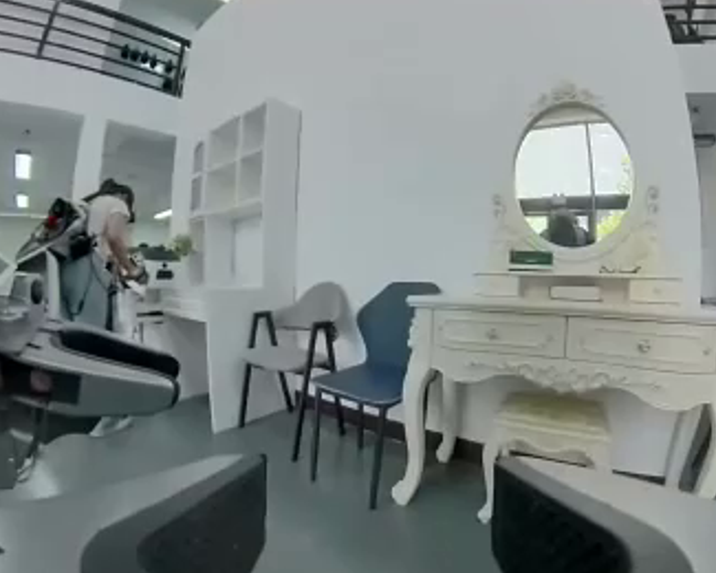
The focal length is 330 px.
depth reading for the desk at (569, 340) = 0.8 metres.
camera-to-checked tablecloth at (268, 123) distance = Not found.
